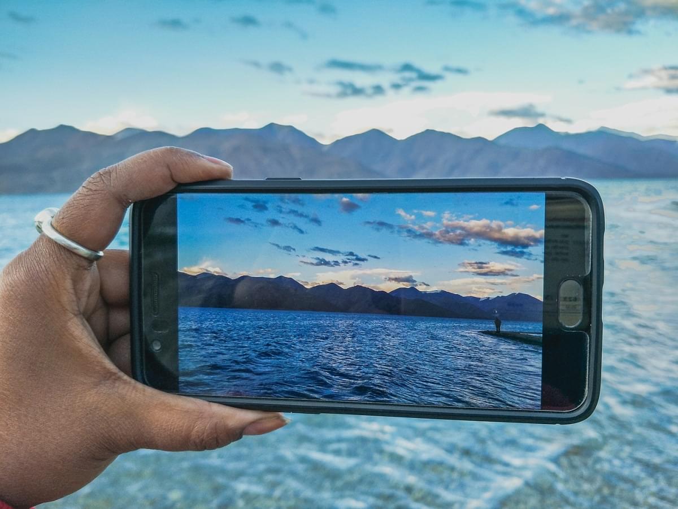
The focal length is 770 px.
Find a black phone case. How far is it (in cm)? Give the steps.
Location: (397, 187)
Edge pixels: (129, 272), (600, 306)
Size in pixels = sqrt((600 - 129)^2 + (306 - 272)^2) = 472 px
Physical size ≈ 15.3 cm
Distance = focal length * physical size / size in pixels = 770 * 15.3 / 472 = 25.0 cm
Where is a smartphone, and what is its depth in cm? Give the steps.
Location: (374, 297)
Edge pixels: (133, 290), (598, 304)
Size in pixels = sqrt((598 - 133)^2 + (304 - 290)^2) = 465 px
Physical size ≈ 15.6 cm
Distance = focal length * physical size / size in pixels = 770 * 15.6 / 465 = 25.8 cm
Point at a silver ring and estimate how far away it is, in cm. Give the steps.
Location: (61, 238)
Edge pixels: (35, 216), (95, 261)
Size in pixels = sqrt((95 - 35)^2 + (261 - 216)^2) = 75 px
Physical size ≈ 2.3 cm
Distance = focal length * physical size / size in pixels = 770 * 2.3 / 75 = 23.6 cm
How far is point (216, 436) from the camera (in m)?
0.25
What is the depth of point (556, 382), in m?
0.25
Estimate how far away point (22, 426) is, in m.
0.24
